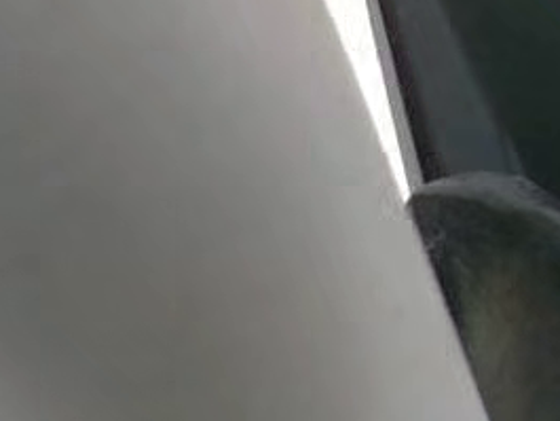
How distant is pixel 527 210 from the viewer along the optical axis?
76mm

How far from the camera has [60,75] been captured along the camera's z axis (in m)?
0.05

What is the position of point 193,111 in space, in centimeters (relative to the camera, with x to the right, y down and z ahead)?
(-0.5, -0.6, 5.3)

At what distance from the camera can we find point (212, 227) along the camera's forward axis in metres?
0.05

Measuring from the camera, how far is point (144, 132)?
0.05 metres

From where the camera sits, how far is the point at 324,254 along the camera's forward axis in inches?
2.30

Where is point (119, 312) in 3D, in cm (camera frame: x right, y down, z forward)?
(-1.0, 0.6, 5.3)

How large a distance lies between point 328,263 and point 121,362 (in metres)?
0.01

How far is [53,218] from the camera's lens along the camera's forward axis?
0.05 m

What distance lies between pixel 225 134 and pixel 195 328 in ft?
0.04

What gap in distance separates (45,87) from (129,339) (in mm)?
17

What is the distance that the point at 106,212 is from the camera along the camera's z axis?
5.2 centimetres

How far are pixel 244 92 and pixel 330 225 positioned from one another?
0.01 meters

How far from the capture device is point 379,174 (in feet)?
0.21

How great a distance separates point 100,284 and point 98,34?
0.01 metres

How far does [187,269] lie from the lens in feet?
0.18

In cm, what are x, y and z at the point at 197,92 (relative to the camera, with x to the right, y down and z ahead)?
(-0.5, -0.7, 5.3)
